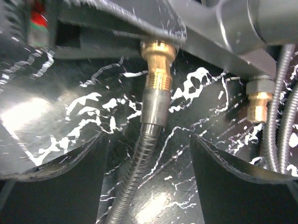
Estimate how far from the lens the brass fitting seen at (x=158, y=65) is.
5.0 inches from the camera.
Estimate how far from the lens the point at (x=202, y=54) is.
6.6 inches from the camera.
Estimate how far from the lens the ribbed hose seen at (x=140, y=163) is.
5.2 inches from the camera.
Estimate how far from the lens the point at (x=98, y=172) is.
4.5 inches from the camera.
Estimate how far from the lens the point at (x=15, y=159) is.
6.5 inches from the camera.
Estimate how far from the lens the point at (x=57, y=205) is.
2.6 inches from the camera.
